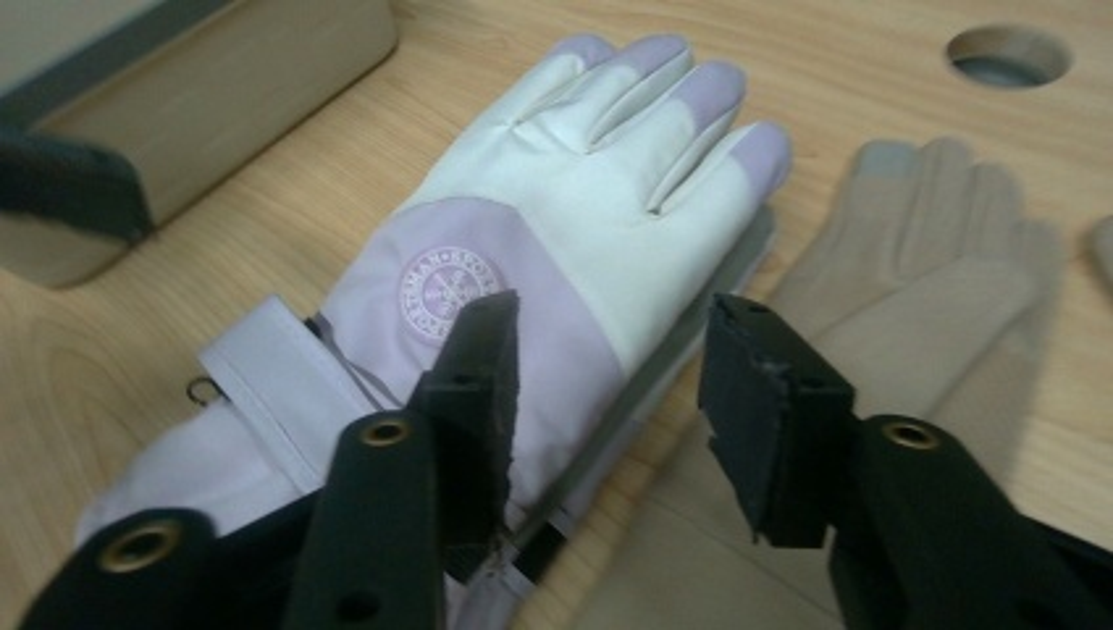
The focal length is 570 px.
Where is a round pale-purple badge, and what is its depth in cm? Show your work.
Location: (450, 276)
Opposite edges: (405, 319), (478, 256)
Size in the image = sqrt((478 - 405)^2 + (319 - 256)^2) = 96 px
True size ≈ 2.6 cm
Distance from the camera = focal length * true size / size in the image = 570 * 2.6 / 96 = 15.4 cm
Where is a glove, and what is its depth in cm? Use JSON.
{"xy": [589, 198], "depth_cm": 16.6}
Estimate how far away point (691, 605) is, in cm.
16.6
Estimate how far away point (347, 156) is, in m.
0.310
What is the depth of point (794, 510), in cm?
7.7
